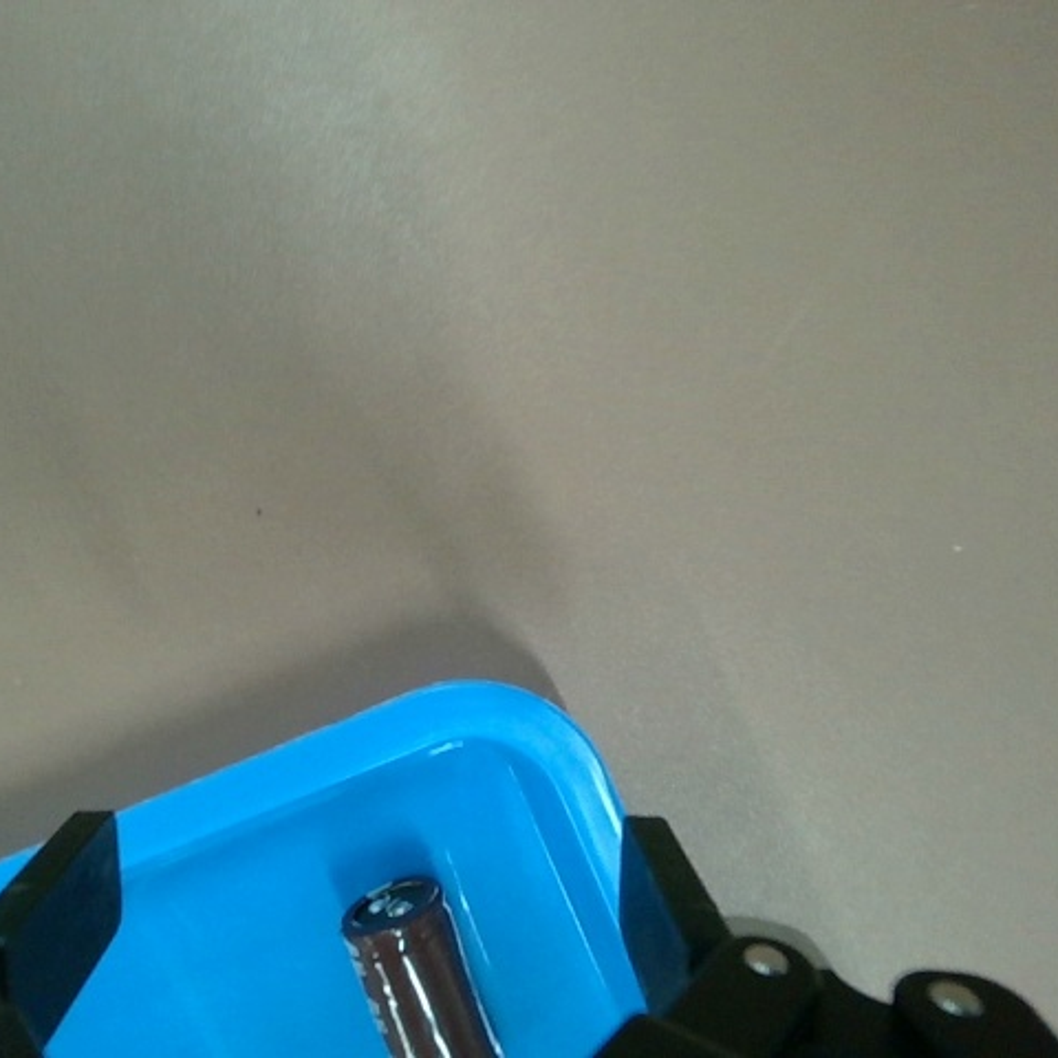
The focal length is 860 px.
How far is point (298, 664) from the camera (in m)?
0.25
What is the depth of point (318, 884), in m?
0.25
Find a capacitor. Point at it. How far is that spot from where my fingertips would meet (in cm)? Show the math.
Where the fingertips would meet: pixel (370, 861), depth ~ 16.4 cm
Capacitor: pixel (422, 977), depth ~ 22.0 cm
Forward = object depth - fingertip depth = 22.0 - 16.4 = 5.6 cm
Right of the fingertips ~ 1.0 cm
Down from the fingertips ~ 5.2 cm
Distance = sqrt(forward**2 + right**2 + down**2) = sqrt(5.6**2 + 1.0**2 + 5.2**2) = 7.7 cm
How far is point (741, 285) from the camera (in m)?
0.23
